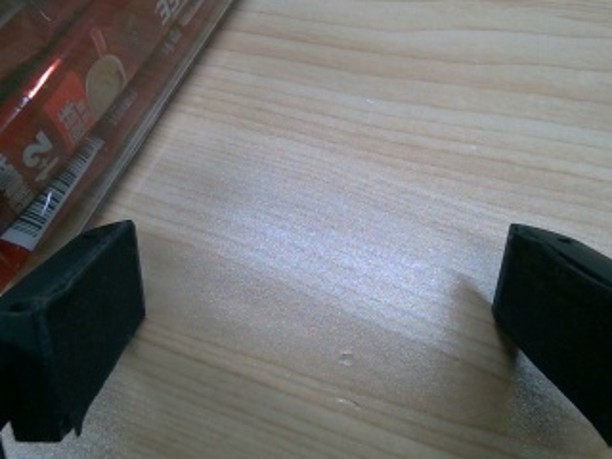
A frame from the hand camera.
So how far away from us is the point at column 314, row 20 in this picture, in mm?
140 mm.
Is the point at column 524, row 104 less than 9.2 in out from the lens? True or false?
True.
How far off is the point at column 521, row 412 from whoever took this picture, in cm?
9.1 cm.
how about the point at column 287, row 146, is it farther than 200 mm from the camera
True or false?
False.
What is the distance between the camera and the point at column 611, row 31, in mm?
143 mm.
